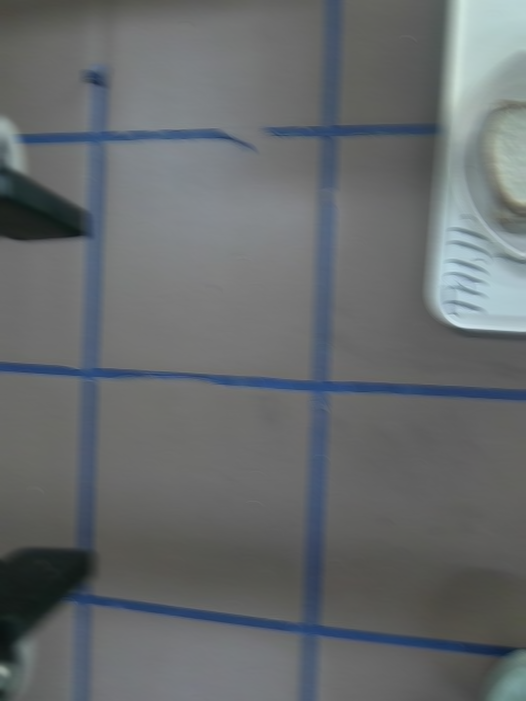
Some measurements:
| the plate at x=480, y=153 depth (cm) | 46.0 |
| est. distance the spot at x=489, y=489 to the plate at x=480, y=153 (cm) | 30.4 |
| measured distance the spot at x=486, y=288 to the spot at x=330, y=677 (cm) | 39.8 |
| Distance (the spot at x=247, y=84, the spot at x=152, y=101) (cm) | 9.7 |
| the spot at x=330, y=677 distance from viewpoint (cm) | 49.1 |
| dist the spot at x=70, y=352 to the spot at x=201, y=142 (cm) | 25.1 |
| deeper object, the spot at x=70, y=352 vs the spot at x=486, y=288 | spot at x=70, y=352 |
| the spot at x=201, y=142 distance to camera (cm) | 50.3 |
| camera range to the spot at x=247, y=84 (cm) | 49.5 |
